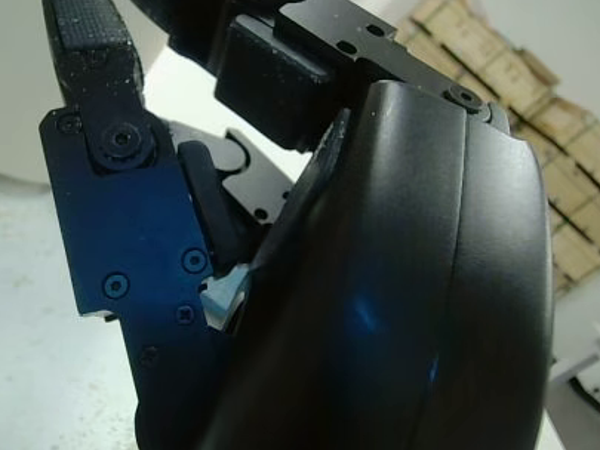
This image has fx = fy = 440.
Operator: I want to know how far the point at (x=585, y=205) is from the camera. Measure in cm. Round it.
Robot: roughly 311cm
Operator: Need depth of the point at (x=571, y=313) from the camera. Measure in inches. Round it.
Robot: roughly 137in
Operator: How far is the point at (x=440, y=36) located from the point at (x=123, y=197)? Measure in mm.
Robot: roughly 3326mm
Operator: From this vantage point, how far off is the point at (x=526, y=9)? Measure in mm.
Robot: roughly 3001mm
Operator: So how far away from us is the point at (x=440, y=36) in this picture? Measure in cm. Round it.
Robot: roughly 300cm
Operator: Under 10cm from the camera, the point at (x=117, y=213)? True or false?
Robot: true
